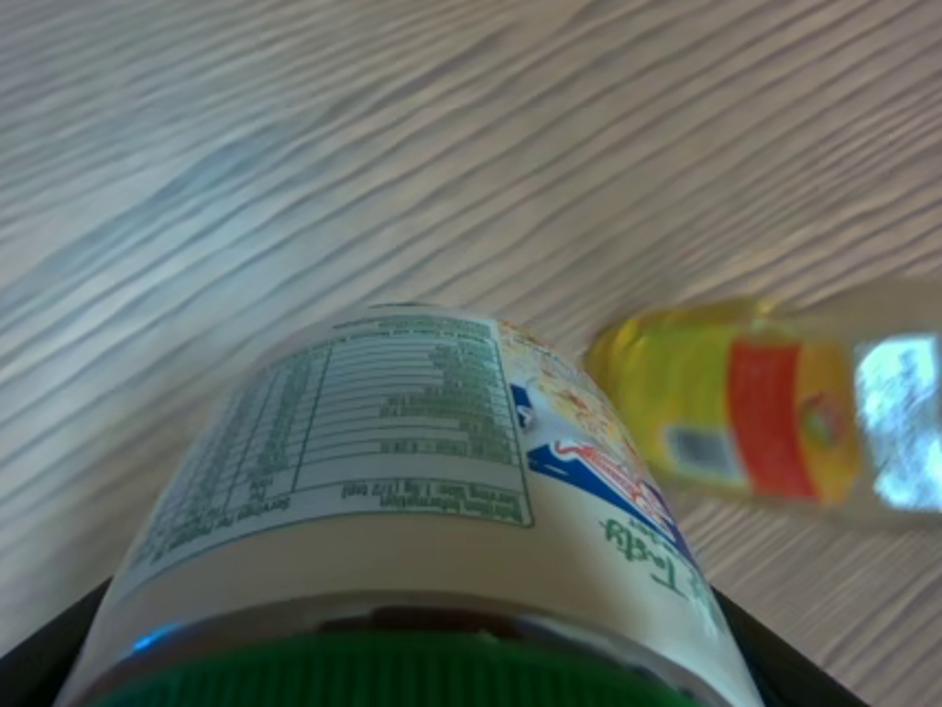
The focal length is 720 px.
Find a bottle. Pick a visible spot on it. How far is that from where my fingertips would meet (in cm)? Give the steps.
Where the fingertips would meet: pixel (391, 618), depth ~ 9.5 cm
Bottle: pixel (844, 406), depth ~ 15.9 cm
Forward = object depth - fingertip depth = 15.9 - 9.5 = 6.4 cm
Right of the fingertips ~ 10.1 cm
Down from the fingertips ~ -2.4 cm
Total distance = sqrt(forward**2 + right**2 + down**2) = sqrt(6.4**2 + 10.1**2 + (-2.4)**2) = 12.2 cm
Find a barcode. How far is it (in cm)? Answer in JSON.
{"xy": [700, 448], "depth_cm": 20.9}
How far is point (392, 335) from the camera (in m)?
0.092
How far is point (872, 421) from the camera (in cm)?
15.3
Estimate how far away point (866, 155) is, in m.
0.305
